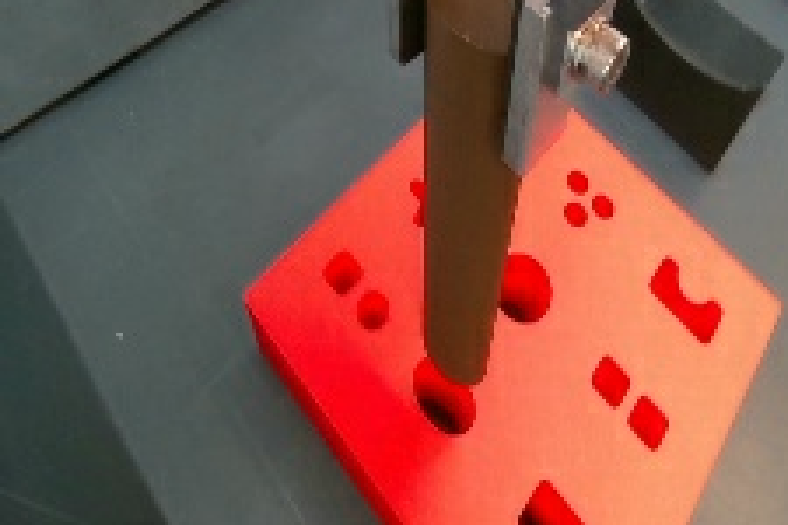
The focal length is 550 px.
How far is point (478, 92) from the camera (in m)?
0.137
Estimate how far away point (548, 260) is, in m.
0.330
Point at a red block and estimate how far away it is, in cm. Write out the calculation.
Location: (369, 390)
Edge pixels: (386, 515), (691, 217)
Apparent span = sqrt((691 - 386)^2 + (515 - 217)^2) = 426 px
Real span: about 23.3 cm
Distance from the camera = focal length * real span / apparent span = 550 * 23.3 / 426 = 30.1 cm
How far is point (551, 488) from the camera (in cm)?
27.5
